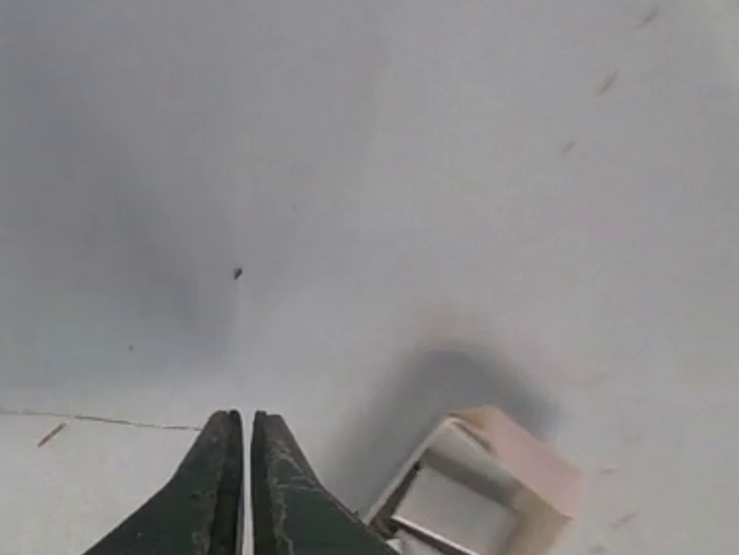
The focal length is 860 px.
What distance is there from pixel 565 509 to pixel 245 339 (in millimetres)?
75

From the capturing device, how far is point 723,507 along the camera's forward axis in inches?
8.30

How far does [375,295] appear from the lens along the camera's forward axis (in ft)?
0.56

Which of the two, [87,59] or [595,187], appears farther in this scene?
[595,187]

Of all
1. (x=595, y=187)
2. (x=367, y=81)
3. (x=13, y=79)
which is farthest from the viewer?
(x=595, y=187)

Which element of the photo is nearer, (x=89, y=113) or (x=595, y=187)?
(x=89, y=113)

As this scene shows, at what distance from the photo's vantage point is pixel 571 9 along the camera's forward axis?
6.98 inches

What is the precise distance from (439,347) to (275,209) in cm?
4.5

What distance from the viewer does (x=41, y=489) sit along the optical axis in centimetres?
15.4

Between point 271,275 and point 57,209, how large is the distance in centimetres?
4.1

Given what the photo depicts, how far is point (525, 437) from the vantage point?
18.0cm

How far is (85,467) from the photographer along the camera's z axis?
0.16m

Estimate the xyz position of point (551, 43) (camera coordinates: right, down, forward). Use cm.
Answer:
(3.5, -4.5, 17.7)

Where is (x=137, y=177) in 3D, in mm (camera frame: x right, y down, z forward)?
(-42, -18, 152)

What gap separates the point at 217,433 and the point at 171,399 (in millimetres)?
35

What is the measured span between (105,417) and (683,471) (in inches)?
5.19

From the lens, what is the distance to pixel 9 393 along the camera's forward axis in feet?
0.49

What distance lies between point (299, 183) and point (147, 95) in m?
0.03

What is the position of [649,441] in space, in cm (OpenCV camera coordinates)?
(6.2, 3.7, 20.1)

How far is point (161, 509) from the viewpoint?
9.5cm

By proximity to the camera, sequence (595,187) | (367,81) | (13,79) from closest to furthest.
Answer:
(13,79), (367,81), (595,187)

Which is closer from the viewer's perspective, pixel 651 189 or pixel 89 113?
pixel 89 113

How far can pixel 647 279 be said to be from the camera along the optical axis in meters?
0.19
